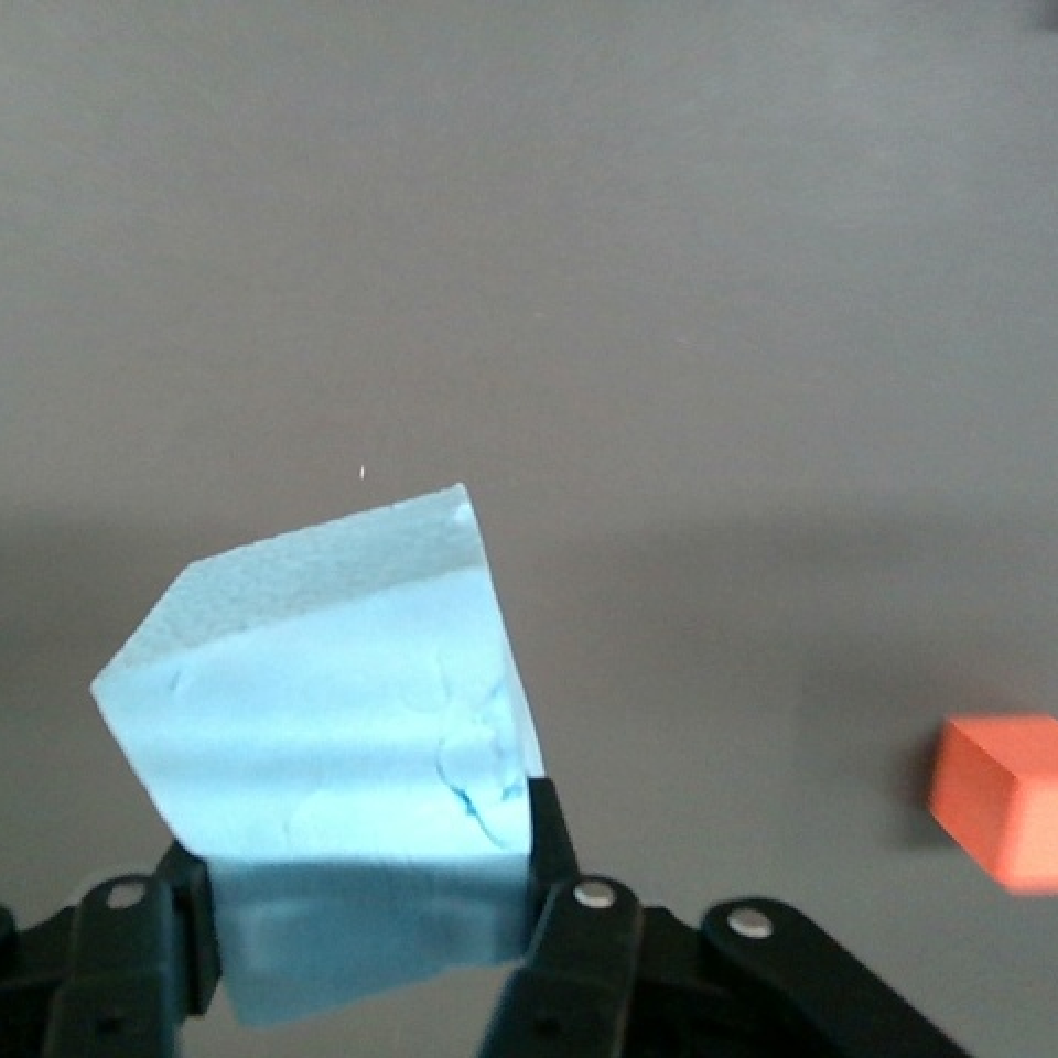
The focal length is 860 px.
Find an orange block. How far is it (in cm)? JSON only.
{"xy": [1023, 794], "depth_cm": 41.6}
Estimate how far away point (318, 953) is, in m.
0.124
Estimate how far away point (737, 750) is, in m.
0.469
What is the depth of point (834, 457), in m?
0.424
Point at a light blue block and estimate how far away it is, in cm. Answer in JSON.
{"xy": [314, 706], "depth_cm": 11.3}
